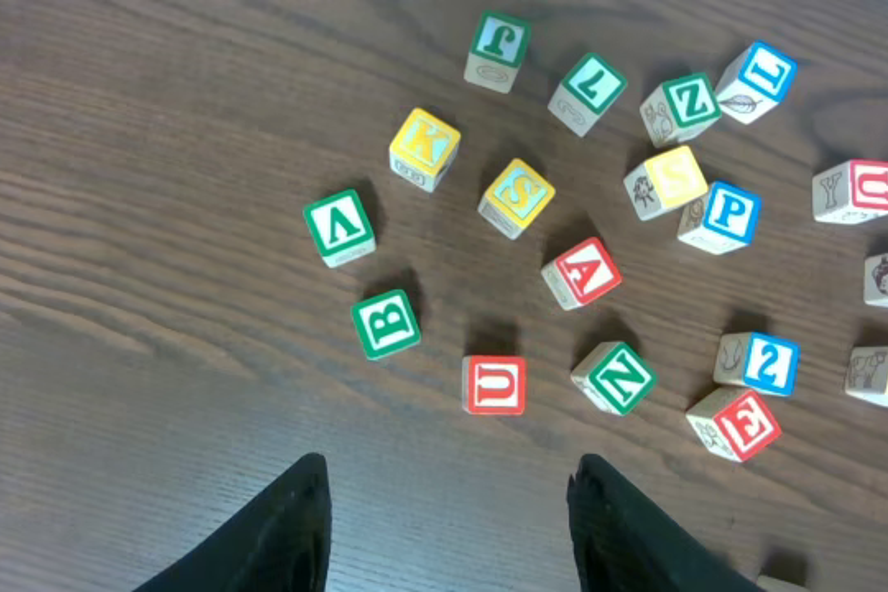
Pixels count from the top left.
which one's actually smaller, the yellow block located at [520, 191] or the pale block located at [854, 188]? the yellow block
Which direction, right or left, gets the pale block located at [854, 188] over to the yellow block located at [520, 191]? left
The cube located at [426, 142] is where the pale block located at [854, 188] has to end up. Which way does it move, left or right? left
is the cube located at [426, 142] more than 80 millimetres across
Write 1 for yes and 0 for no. 0
